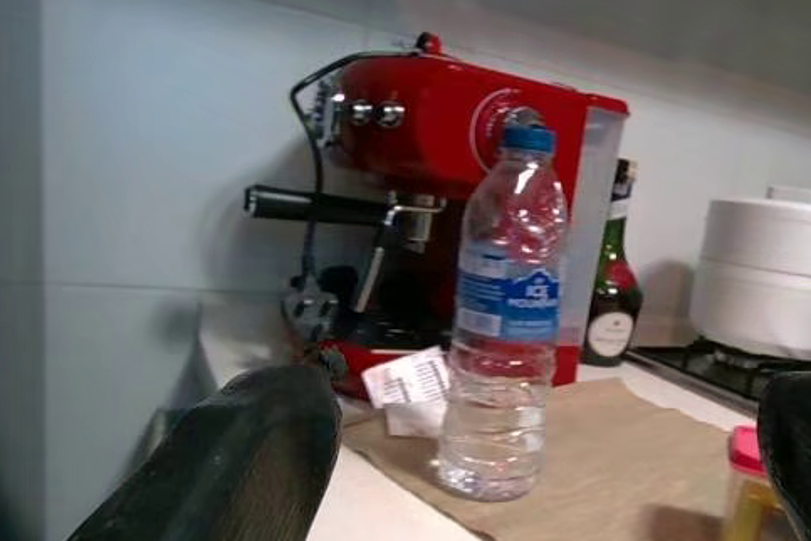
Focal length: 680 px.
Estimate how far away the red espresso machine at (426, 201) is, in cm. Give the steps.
Actual size ≈ 24.1 cm
Edges: (396, 357), (455, 58)
Size in pixels = √((455 − 396)² + (357 − 58)²) = 305 px
Distance from the camera = focal length × actual size ÷ size in pixels = 680 × 24.1 ÷ 305 = 53.7 cm
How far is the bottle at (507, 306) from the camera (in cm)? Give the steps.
Actual size ≈ 21.5 cm
Edges: (487, 499), (526, 128)
Size in pixels = √((526 − 487)² + (499 − 128)²) = 373 px
Distance from the camera = focal length × actual size ÷ size in pixels = 680 × 21.5 ÷ 373 = 39.2 cm
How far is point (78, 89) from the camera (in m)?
0.59
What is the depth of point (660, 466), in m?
0.50
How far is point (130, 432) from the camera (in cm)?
67.9
